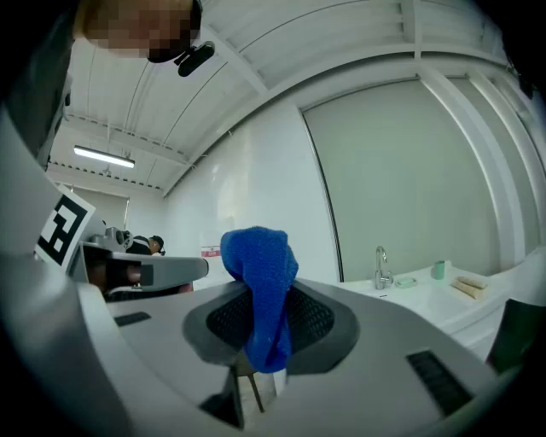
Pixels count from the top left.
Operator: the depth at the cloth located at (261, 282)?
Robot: Looks like 80 millimeters.
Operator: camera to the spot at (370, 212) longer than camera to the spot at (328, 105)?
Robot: No
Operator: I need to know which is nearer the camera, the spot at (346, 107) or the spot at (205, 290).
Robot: Should be the spot at (205, 290).
